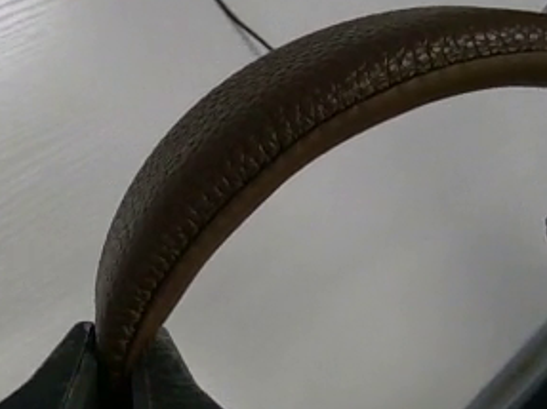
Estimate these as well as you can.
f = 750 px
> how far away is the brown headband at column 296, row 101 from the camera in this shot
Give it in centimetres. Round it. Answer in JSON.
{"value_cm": 11}
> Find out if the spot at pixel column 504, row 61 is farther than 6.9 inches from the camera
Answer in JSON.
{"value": false}
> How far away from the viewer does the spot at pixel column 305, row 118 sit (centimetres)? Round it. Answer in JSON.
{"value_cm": 11}
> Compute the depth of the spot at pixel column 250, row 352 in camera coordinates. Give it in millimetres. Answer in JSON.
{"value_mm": 412}
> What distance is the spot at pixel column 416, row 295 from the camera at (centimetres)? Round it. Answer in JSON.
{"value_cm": 50}
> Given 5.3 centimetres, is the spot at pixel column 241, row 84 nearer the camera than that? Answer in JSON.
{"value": false}
